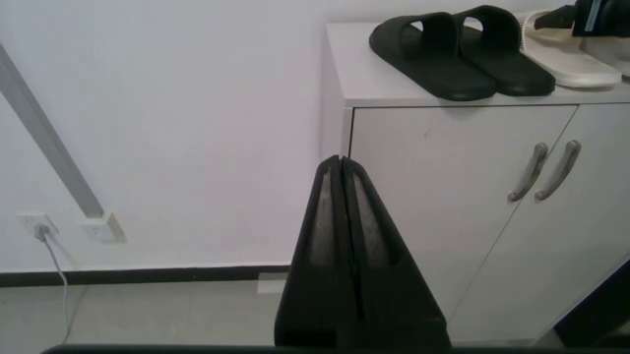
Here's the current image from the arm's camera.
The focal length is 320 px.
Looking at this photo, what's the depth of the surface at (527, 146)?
357 mm from the camera.

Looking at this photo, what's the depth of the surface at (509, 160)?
369 mm from the camera.

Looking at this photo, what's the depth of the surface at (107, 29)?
492 mm from the camera.

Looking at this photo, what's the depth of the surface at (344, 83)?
325 mm from the camera.

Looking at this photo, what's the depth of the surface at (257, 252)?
856 mm from the camera.

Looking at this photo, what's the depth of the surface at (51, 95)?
551 mm from the camera.

